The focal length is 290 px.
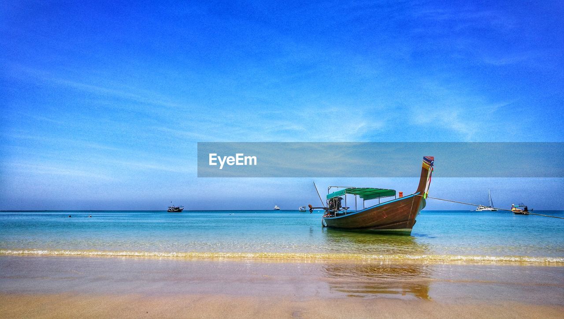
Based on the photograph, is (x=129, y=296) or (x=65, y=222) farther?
(x=65, y=222)

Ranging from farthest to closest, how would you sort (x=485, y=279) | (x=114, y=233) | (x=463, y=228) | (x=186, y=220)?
(x=186, y=220), (x=463, y=228), (x=114, y=233), (x=485, y=279)

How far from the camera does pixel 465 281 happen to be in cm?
670

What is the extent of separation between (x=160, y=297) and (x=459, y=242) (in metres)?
17.2

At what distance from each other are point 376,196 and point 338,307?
1946cm

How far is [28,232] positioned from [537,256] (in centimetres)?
3178

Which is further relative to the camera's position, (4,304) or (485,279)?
(485,279)

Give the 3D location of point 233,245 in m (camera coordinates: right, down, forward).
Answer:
(-2.45, 4.32, 14.62)

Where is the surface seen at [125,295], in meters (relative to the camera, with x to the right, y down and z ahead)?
(-2.92, 2.54, 5.41)

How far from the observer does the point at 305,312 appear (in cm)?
453

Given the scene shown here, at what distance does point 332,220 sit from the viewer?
25562 millimetres

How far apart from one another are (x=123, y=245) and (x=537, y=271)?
16.6 metres

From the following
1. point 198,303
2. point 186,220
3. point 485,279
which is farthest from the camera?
point 186,220

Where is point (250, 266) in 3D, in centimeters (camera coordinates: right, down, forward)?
(-91, 305, 827)

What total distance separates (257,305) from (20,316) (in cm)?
360

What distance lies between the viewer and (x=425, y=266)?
8.54m

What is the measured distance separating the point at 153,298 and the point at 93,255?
686 centimetres

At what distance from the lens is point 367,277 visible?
6973mm

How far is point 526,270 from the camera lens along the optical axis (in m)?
8.15

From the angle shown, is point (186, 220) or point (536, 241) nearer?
point (536, 241)

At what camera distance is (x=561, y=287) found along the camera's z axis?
250 inches

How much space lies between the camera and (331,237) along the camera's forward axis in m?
19.4

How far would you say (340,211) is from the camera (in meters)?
27.2
